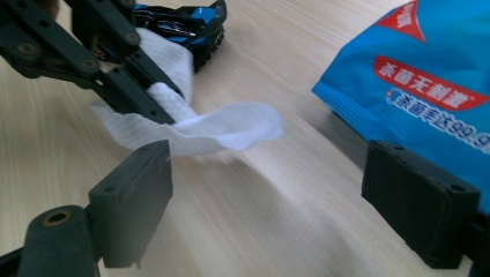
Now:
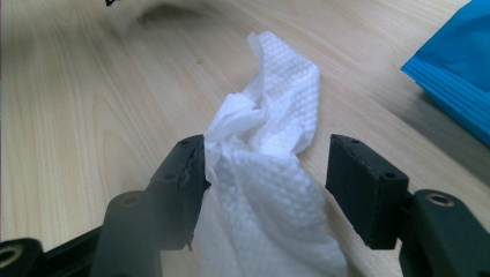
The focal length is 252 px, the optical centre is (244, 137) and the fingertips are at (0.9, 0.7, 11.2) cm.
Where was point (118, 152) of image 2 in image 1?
[79, 166]
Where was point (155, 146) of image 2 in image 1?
[112, 159]
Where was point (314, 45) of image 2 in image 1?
[254, 69]
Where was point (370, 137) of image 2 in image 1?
[291, 146]
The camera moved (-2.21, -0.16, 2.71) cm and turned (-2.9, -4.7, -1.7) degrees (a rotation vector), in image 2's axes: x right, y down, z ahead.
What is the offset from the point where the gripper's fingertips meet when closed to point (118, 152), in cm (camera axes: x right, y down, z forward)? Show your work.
Match in image 1: (79, 166)
Lens distortion: small, but the shift is too small to rely on once the turn is undone
Depth ≈ 15.6 cm
Right of the camera = (x - centre x) · depth / focal length = (118 - 244) · 15.6 / 252 = -7.8 cm
Down from the camera = (y - centre y) · depth / focal length = (152 - 137) · 15.6 / 252 = 0.9 cm
From the fingertips = (right, down, depth) - fingertips = (-7.8, 0.9, 15.6) - (0.9, 0.7, 11.2) = (-8.7, 0.2, 4.4) cm
Would the fingertips close on that exact spot? no
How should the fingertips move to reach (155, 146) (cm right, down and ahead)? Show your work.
Match in image 1: (112, 159)
Lens distortion: small
Without the rotation = (112, 159) rotated by (2.9, 4.7, 1.7) degrees = (137, 142)
Shift in x = 137 - 155 = -18 px
Pixels from centre = 137 - 244 = -107 px
Depth = (focal length · move right - pixels from centre · move ahead) / shift = (252 · (-2.21) - (-107) · 2.71) / (-18) = (-556.92 - (-289.97)) / (-18) = -266.95 / (-18) = 14.8 cm
Right of the camera = (x - centre x) · depth / focal length = (155 - 244) · 14.8 / 252 = -5.2 cm
Down from the camera = (y - centre y) · depth / focal length = (146 - 137) · 14.8 / 252 = 0.5 cm
From the fingertips = (right, down, depth) - fingertips = (-5.2, 0.5, 14.8) - (0.9, 0.7, 11.2) = (-6.1, -0.2, 3.6) cm
Would the fingertips close on that exact spot? no
